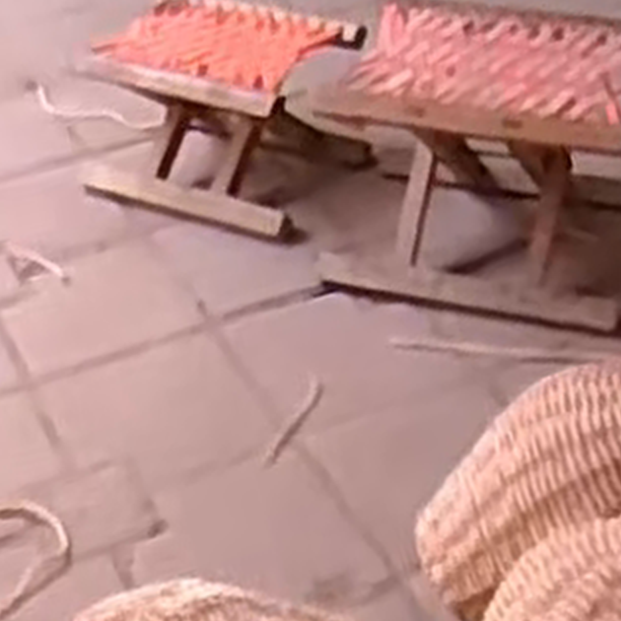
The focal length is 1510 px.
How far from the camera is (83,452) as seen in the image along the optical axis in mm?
1461

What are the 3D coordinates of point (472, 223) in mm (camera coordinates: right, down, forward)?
(196, -106, 1839)

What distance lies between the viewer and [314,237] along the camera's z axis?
178.5 cm

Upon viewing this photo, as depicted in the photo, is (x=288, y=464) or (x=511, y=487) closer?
(x=511, y=487)

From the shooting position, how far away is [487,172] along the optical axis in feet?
6.07

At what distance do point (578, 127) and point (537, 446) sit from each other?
0.46 metres

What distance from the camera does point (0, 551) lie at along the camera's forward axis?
1352mm

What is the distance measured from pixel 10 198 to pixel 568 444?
3.222ft

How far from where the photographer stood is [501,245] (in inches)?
72.58

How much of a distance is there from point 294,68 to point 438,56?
19.6cm

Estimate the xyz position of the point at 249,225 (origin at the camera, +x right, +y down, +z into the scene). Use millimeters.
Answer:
(-72, -100, 1774)

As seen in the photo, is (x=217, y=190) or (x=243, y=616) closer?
(x=243, y=616)

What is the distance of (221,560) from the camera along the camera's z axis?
1345 millimetres

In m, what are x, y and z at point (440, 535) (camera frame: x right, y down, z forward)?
(0.101, 0.174, 1.199)

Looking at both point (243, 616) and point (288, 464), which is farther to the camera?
point (288, 464)

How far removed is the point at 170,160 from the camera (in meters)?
1.86

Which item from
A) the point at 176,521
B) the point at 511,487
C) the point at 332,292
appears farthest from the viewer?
the point at 332,292

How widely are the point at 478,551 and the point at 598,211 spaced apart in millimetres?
746

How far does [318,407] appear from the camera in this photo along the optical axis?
1512mm

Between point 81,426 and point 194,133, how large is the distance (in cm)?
52.9

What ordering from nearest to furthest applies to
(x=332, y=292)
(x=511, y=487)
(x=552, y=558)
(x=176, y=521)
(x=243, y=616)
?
(x=243, y=616), (x=552, y=558), (x=511, y=487), (x=176, y=521), (x=332, y=292)

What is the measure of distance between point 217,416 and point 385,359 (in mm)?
190

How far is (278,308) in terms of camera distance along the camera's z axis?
5.422 ft
